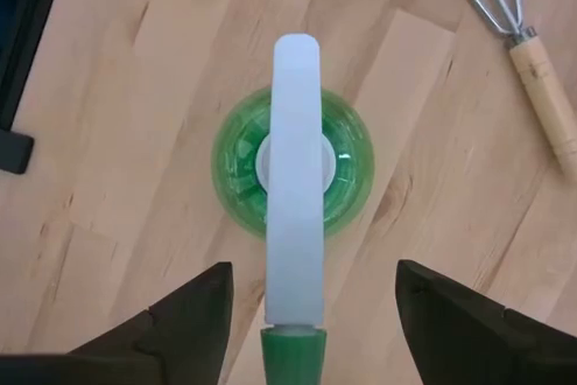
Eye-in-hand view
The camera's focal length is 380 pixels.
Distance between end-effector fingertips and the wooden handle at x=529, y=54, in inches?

8.4 in

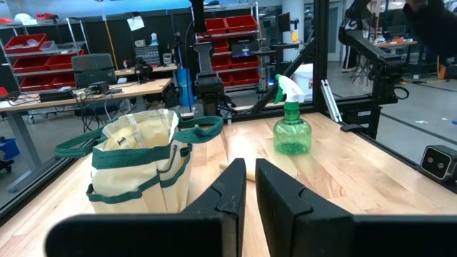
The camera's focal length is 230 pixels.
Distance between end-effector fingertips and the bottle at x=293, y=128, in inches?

16.1 in

